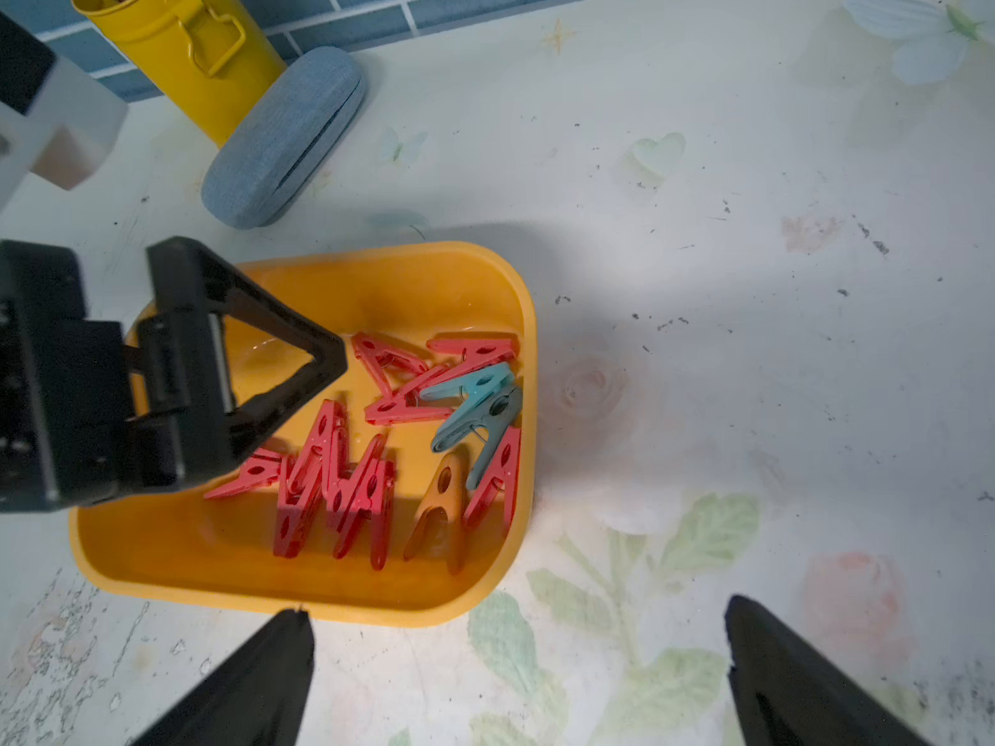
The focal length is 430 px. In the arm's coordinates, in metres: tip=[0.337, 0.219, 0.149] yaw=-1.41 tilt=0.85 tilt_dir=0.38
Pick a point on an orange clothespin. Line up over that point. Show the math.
Orange clothespin: at (443, 499)
Spot straight below the gripper: (573, 582)
Offset right in the picture ≈ -0.067 m
Offset up in the picture ≈ 0.037 m
Picture right, in the arm's axes = (cos(yaw), sin(yaw)) = (cos(-1.41), sin(-1.41)) = (0.160, -0.987)
Picture up, in the arm's axes = (-sin(yaw), cos(yaw)) = (0.987, 0.160)
Move = offset right · picture right + offset up · picture up = -0.067 · (0.160, -0.987) + 0.037 · (0.987, 0.160) = (0.026, 0.072) m
New position = tip + move = (0.337, 0.219) + (0.026, 0.072) = (0.363, 0.291) m
Distance to move = √(0.026² + 0.072²) = 0.077 m
Lined up before the move (within 0.02 m)? 0.077 ≥ 0.02, so no
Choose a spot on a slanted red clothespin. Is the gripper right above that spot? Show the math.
Slanted red clothespin: at (502, 467)
Spot straight below the gripper: (573, 582)
Offset right in the picture ≈ -0.034 m
Offset up in the picture ≈ 0.053 m
Picture right, in the arm's axes = (cos(yaw), sin(yaw)) = (cos(-1.41), sin(-1.41)) = (0.160, -0.987)
Picture up, in the arm's axes = (-sin(yaw), cos(yaw)) = (0.987, 0.160)
Move = offset right · picture right + offset up · picture up = -0.034 · (0.160, -0.987) + 0.053 · (0.987, 0.160) = (0.047, 0.042) m
New position = tip + move = (0.337, 0.219) + (0.047, 0.042) = (0.384, 0.261) m
Distance to move = √(0.047² + 0.042²) = 0.063 m
Lined up (within 0.02 m)? 0.063 ≥ 0.02, so no
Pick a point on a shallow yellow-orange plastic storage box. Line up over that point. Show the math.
Shallow yellow-orange plastic storage box: at (179, 547)
Spot straight below the gripper: (573, 582)
Offset right in the picture ≈ -0.226 m
Offset up in the picture ≈ 0.014 m
Picture right, in the arm's axes = (cos(yaw), sin(yaw)) = (cos(-1.41), sin(-1.41)) = (0.160, -0.987)
Picture up, in the arm's axes = (-sin(yaw), cos(yaw)) = (0.987, 0.160)
Move = offset right · picture right + offset up · picture up = -0.226 · (0.160, -0.987) + 0.014 · (0.987, 0.160) = (-0.022, 0.225) m
New position = tip + move = (0.337, 0.219) + (-0.022, 0.225) = (0.315, 0.444) m
Distance to move = √((-0.022)² + 0.225²) = 0.226 m
Lined up before the move (within 0.02 m)? 0.226 ≥ 0.02, so no
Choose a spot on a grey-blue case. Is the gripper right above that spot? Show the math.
Grey-blue case: at (268, 159)
Spot straight below the gripper: (573, 582)
Offset right in the picture ≈ -0.212 m
Offset up in the picture ≈ 0.271 m
Picture right, in the arm's axes = (cos(yaw), sin(yaw)) = (cos(-1.41), sin(-1.41)) = (0.160, -0.987)
Picture up, in the arm's axes = (-sin(yaw), cos(yaw)) = (0.987, 0.160)
Move = offset right · picture right + offset up · picture up = -0.212 · (0.160, -0.987) + 0.271 · (0.987, 0.160) = (0.234, 0.253) m
New position = tip + move = (0.337, 0.219) + (0.234, 0.253) = (0.571, 0.472) m
Distance to move = √(0.234² + 0.253²) = 0.345 m
Lined up (within 0.02 m)? 0.345 ≥ 0.02, so no
